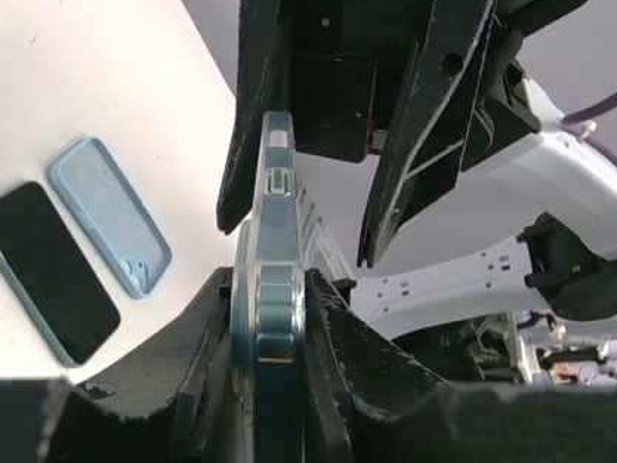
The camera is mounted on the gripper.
1. Sweeping sideways from the photo's centre, which direction gets you to the phone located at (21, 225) before you hit the edge, right or left?
a: left
b: right
a
2. Panning which way, right or left, would be a mistake if you want the phone centred in the shot?
a: right
b: left
a
